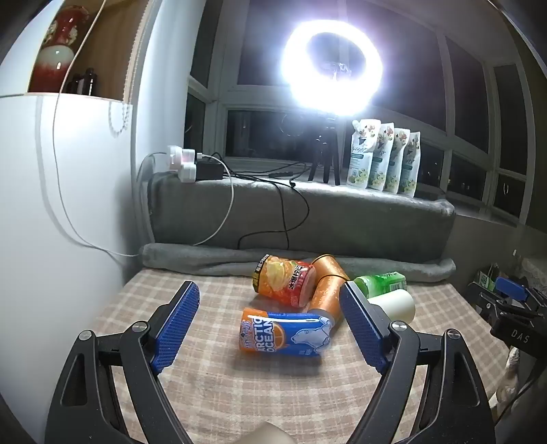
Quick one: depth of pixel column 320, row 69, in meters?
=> 0.422 m.
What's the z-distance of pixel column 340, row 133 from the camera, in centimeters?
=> 105.8 cm.
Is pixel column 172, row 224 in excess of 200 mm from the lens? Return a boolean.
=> True
